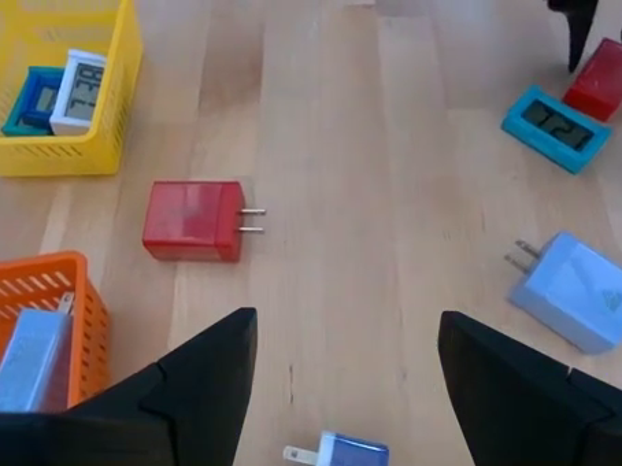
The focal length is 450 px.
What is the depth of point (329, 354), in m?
0.26
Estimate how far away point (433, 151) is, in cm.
31.4
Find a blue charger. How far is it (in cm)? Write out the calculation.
Location: (341, 463)
Edges: (297, 462), (388, 462)
Span in pixels = 388 - 297 = 91 px
Real span ~ 4.5 cm
Depth = focal length * real span / span in pixels = 450 * 4.5 / 91 = 22.3 cm
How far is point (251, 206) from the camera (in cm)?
30.1
